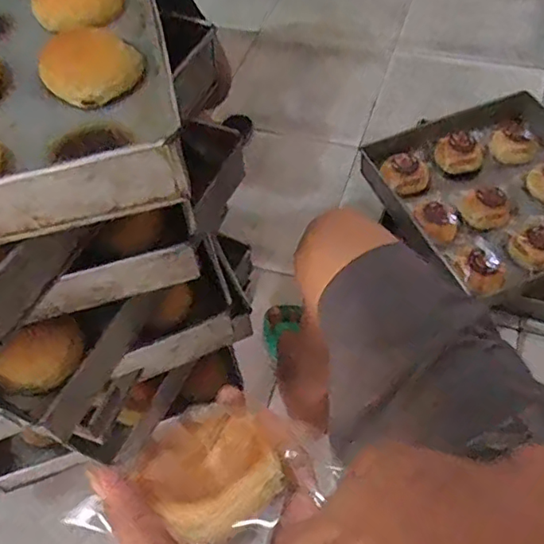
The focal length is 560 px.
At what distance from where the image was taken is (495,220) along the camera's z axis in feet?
3.39

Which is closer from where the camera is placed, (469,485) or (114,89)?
(469,485)

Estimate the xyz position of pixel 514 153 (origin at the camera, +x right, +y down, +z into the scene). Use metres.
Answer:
(0.484, -0.236, 1.116)

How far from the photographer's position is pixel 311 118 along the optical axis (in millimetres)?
1385

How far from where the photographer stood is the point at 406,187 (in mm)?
1098

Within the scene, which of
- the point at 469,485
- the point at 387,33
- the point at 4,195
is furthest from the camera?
the point at 387,33

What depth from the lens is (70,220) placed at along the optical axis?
432mm

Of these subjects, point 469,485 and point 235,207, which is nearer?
point 469,485

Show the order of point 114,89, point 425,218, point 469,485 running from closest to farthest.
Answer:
point 469,485, point 114,89, point 425,218

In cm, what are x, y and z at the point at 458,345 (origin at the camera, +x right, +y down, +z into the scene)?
(15.4, 6.1, 45.9)

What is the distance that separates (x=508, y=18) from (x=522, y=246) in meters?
0.76

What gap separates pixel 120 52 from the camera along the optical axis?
527 mm

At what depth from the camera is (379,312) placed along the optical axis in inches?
19.28

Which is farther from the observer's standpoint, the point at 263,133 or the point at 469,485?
the point at 263,133

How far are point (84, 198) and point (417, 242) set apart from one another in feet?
2.36

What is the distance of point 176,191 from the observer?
430mm

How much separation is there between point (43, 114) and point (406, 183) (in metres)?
0.74

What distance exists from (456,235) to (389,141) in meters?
0.24

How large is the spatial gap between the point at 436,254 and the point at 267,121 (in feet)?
1.93

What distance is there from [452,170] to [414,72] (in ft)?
1.32

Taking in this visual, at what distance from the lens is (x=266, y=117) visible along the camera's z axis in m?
1.35

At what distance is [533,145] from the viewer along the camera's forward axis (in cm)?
110.2

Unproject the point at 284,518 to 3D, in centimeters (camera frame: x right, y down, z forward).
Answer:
(0.7, 14.3, 32.2)
